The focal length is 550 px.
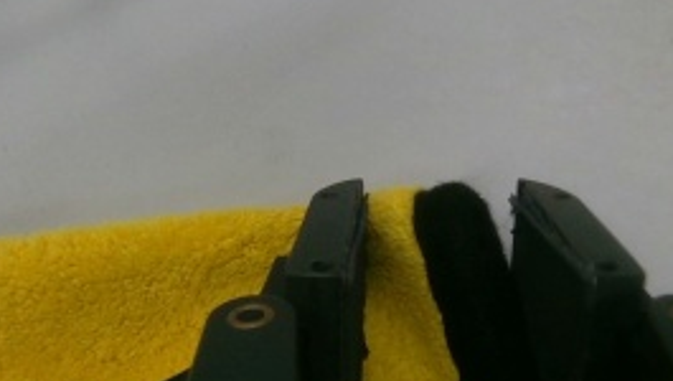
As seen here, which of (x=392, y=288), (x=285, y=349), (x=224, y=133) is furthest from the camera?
(x=224, y=133)

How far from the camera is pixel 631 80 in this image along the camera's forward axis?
13.3 cm

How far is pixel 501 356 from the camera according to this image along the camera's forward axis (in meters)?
0.084

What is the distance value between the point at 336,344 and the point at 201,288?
0.034 m

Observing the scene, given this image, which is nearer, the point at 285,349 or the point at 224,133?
the point at 285,349

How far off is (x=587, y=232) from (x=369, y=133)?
64mm

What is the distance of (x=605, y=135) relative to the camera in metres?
0.126

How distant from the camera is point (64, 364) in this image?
0.316ft

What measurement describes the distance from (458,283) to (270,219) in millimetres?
35

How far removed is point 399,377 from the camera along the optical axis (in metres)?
0.089

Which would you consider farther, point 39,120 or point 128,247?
point 39,120

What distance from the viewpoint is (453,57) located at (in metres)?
0.140

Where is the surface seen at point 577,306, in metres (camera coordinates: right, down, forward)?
(0.033, 0.016, 0.072)

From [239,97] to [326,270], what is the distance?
7.6 centimetres

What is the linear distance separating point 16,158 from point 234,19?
0.208ft

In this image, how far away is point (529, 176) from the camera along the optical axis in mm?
124

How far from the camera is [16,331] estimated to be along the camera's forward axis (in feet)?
0.321

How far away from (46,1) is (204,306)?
0.109m

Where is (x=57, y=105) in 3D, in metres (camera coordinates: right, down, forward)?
(-0.069, -0.021, 0.143)

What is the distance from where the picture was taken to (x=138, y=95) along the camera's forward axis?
0.466 ft

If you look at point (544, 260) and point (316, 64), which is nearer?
point (544, 260)

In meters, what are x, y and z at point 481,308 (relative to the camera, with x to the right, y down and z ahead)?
(0.024, 0.019, 0.088)

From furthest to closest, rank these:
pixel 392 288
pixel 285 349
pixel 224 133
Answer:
pixel 224 133 > pixel 392 288 > pixel 285 349
